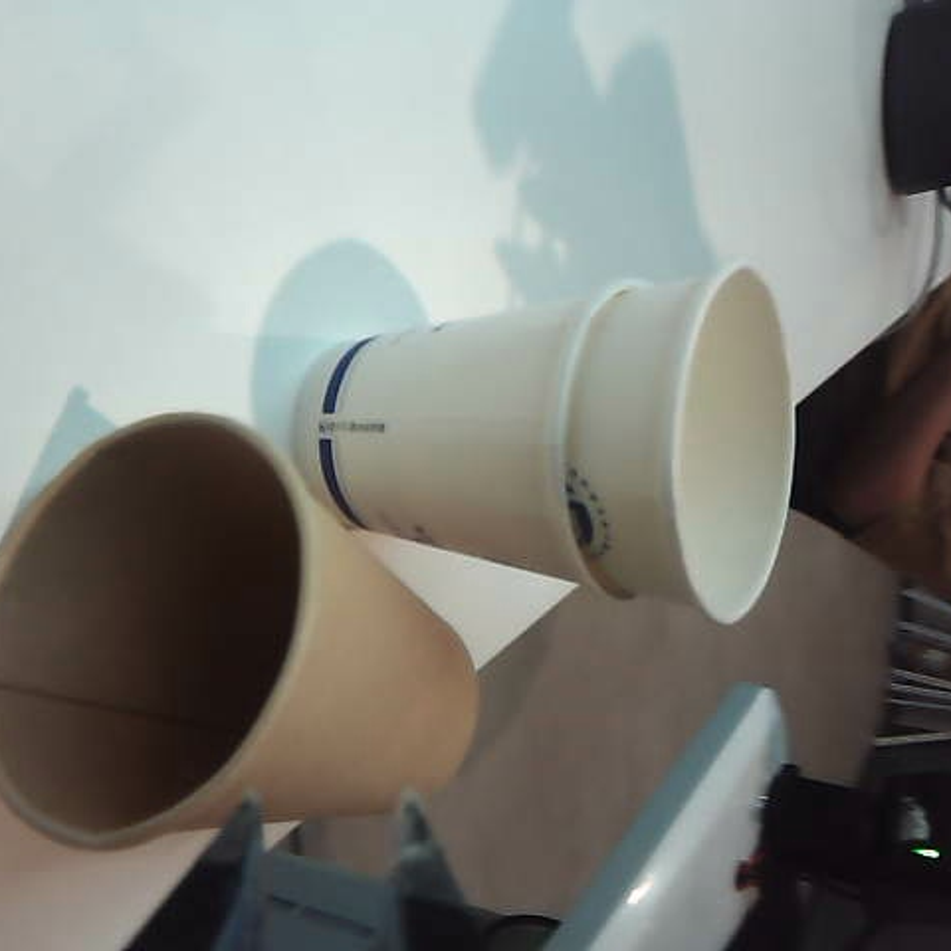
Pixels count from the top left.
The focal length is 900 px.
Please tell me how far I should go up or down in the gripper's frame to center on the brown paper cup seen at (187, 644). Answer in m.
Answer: down: 0.057
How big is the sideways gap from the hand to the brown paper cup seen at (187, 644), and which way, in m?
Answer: left: 0.046
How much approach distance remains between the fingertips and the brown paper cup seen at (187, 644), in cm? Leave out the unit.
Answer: 10.0
